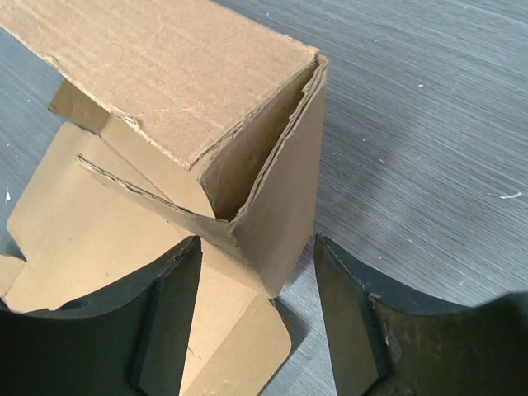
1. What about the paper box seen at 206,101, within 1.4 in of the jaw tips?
no
